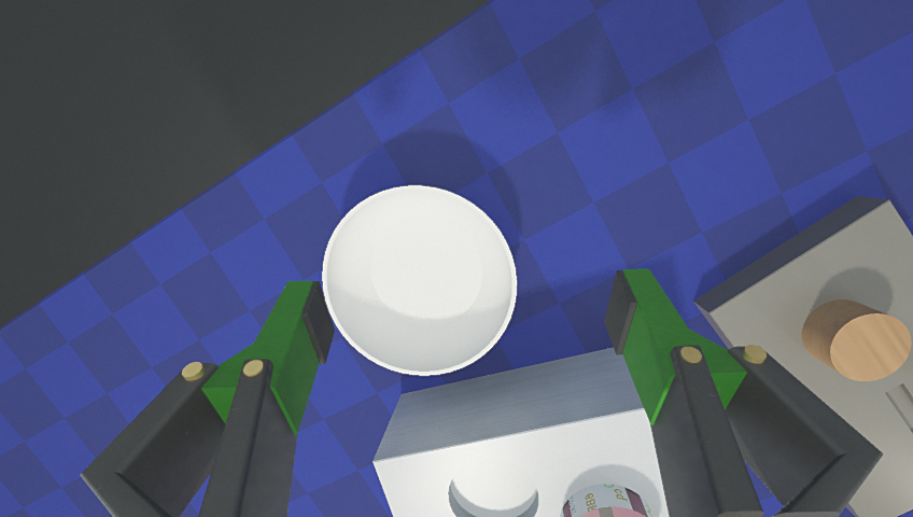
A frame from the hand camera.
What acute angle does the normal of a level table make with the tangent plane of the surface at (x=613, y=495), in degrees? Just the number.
0
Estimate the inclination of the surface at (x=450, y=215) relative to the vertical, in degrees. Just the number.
51
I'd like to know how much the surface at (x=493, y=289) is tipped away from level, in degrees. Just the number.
45
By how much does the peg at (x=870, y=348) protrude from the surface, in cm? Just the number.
1.9
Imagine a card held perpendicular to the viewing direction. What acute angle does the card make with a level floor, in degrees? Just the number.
14
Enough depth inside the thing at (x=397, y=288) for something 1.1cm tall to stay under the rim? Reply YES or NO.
YES
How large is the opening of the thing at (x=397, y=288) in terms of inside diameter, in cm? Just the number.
8.9
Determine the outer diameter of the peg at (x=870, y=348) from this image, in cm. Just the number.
3.1
